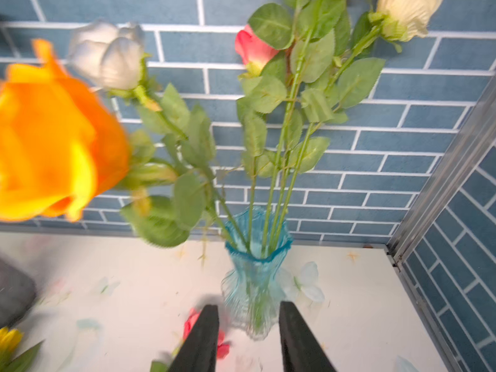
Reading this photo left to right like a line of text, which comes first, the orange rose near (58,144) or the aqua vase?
The orange rose
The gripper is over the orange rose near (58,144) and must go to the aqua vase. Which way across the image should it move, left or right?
Right
